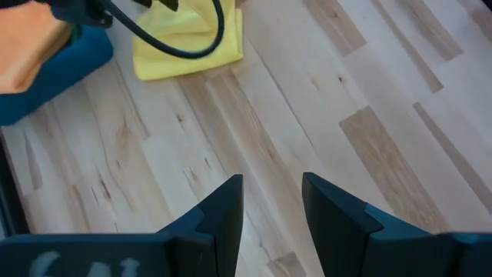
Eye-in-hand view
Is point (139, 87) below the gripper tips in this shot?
no
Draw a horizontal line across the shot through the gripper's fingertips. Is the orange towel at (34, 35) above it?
yes
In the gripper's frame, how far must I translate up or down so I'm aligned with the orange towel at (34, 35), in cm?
up 7.8 cm
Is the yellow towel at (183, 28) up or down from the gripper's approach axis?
up
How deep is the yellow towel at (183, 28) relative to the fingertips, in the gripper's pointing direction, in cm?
roughly 28.0 cm
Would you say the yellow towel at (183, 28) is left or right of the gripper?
left
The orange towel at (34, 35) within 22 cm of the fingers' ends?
no
